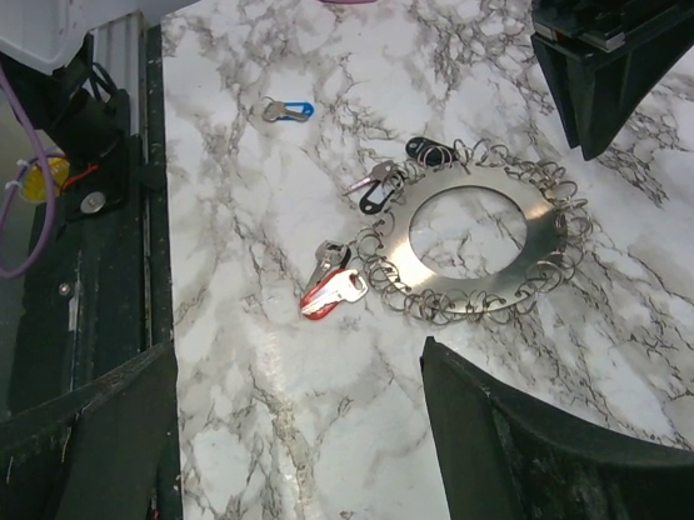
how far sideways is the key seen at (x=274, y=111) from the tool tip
left: 37 millimeters
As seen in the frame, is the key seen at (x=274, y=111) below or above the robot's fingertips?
above
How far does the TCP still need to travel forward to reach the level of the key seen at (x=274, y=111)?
390 millimeters
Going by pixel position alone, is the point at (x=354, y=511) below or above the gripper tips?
below
